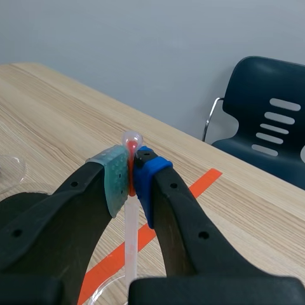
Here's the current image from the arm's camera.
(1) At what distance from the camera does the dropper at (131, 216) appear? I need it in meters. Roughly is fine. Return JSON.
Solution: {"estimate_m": 0.14}
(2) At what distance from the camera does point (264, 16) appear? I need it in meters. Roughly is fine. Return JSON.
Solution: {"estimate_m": 0.83}
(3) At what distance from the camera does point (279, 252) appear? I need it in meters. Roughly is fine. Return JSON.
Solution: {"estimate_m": 0.29}
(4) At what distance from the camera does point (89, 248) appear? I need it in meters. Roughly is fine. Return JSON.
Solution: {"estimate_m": 0.09}
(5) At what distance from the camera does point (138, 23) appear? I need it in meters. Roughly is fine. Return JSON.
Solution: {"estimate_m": 0.89}
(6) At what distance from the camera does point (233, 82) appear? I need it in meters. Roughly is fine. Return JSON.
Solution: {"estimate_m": 0.90}
